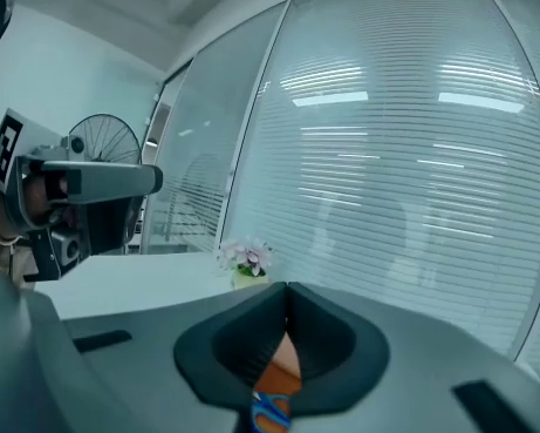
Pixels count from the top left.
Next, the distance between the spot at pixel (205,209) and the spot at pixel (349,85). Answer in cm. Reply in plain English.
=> The Euclidean distance from the spot at pixel (205,209) to the spot at pixel (349,85) measures 79.3 centimetres.
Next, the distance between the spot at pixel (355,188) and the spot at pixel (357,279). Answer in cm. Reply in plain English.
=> The Euclidean distance from the spot at pixel (355,188) to the spot at pixel (357,279) measures 25.1 centimetres.
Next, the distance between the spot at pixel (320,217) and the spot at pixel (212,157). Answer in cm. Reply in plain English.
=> The Euclidean distance from the spot at pixel (320,217) to the spot at pixel (212,157) measures 61.9 centimetres.
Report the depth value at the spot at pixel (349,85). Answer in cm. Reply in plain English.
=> From where the picture was taken, the spot at pixel (349,85) is about 45.1 centimetres away.
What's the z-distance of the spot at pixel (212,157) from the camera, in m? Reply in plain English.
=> Looking through the camera, the spot at pixel (212,157) is about 0.835 metres away.
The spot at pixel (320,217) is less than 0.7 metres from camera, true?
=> yes
